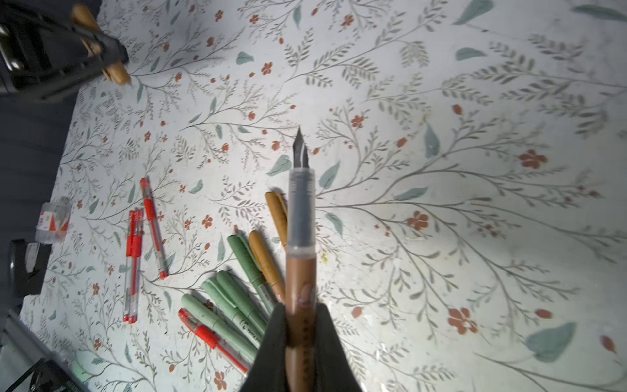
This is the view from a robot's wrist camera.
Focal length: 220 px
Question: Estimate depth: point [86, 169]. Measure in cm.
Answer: Maybe 42.9 cm.

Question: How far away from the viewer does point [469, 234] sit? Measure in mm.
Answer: About 175 mm from the camera.

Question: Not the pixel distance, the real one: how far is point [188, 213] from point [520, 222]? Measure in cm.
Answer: I'd say 34.9 cm.

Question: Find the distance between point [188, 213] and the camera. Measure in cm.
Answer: 30.2 cm or so.

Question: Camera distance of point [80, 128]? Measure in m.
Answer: The depth is 0.462 m.

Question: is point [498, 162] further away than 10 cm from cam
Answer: Yes.

